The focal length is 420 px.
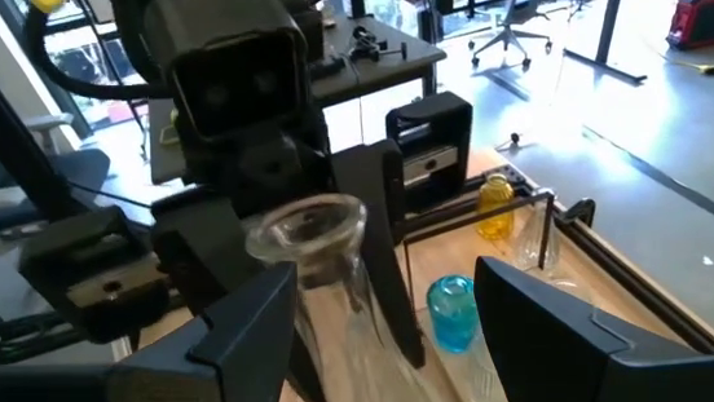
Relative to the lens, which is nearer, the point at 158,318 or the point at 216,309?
the point at 216,309

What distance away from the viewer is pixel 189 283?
152 millimetres

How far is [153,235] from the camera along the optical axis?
5.53 inches

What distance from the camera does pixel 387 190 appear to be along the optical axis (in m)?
0.172

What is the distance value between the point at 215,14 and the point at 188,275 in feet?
0.305

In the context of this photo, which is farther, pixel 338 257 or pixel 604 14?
pixel 604 14

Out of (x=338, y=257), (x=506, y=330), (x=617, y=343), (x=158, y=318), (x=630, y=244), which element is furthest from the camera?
(x=630, y=244)

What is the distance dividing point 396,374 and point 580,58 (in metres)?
3.784

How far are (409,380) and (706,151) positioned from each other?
8.984ft

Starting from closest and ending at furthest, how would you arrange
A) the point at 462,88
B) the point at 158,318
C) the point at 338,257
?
1. the point at 338,257
2. the point at 158,318
3. the point at 462,88

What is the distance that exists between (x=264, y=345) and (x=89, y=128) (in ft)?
13.271

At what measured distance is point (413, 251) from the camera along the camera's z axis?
736 millimetres

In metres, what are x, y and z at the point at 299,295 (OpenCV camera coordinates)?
(-0.016, 0.027, 0.119)

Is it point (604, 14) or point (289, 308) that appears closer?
point (289, 308)

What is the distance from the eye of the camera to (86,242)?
14.2 centimetres

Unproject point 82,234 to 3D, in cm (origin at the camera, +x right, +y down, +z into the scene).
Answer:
(-9.5, 1.2, 14.2)

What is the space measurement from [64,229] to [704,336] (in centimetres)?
68.1

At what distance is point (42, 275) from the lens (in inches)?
5.51

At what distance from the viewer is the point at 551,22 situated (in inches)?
139.31

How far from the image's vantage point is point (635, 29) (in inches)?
132.76

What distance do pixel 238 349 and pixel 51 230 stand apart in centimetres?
12.0

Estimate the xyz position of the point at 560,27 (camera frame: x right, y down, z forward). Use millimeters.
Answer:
(1695, -1444, 3517)

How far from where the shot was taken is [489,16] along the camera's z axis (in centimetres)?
350.4
